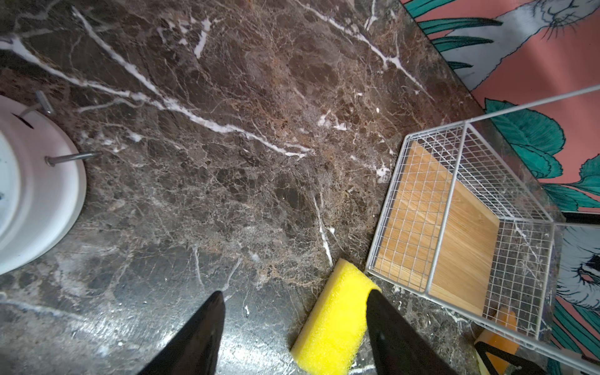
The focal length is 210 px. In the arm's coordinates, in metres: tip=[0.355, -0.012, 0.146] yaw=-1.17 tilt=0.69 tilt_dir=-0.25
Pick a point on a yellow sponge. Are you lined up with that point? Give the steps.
Yellow sponge: at (334, 321)
Where the gripper would land if lowered vertically: (232, 243)
Error right in the picture ≈ 0.112 m
Error up in the picture ≈ -0.090 m
Picture right, in the arm's axes = (cos(yaw), sin(yaw)) = (cos(-1.17), sin(-1.17)) = (0.390, -0.921)
Picture up, in the arm's axes = (-sin(yaw), cos(yaw)) = (0.921, 0.390)
Move = error right × picture right + error up × picture up = 0.112 × (0.390, -0.921) + (-0.090) × (0.921, 0.390) = (-0.039, -0.138) m
New position = tip + move = (0.355, -0.012) + (-0.039, -0.138) = (0.316, -0.150) m
Distance to move = √((-0.039)² + (-0.138)²) = 0.143 m
Lined up (within 0.02 m)? 0.143 ≥ 0.02, so no
